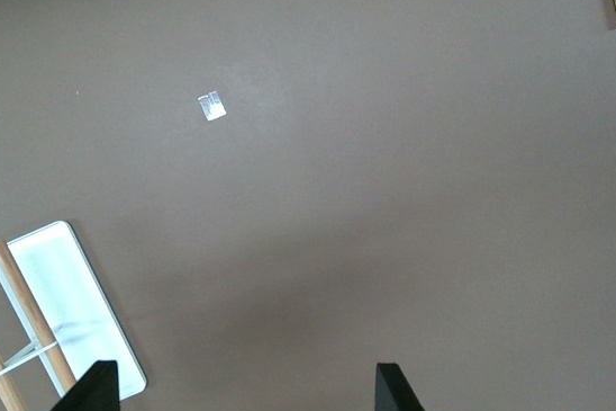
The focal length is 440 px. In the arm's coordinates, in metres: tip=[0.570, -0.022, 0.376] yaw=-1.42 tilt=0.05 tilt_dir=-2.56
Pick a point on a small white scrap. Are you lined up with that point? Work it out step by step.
Small white scrap: at (214, 110)
Where the gripper would land: (262, 216)
Offset right in the picture ≈ -0.055 m
Offset up in the picture ≈ 0.130 m
Picture right, in the arm's axes = (cos(yaw), sin(yaw)) = (cos(-1.42), sin(-1.42)) = (0.150, -0.989)
Picture up, in the arm's axes = (-sin(yaw), cos(yaw)) = (0.989, 0.150)
Move = offset right × picture right + offset up × picture up = -0.055 × (0.150, -0.989) + 0.130 × (0.989, 0.150) = (0.120, 0.074) m
Goal = tip + move = (0.570, -0.022) + (0.120, 0.074) = (0.690, 0.052) m
Length of the move = √(0.120² + 0.074²) = 0.141 m
Lined up (within 0.02 m)? 0.141 ≥ 0.02, so no
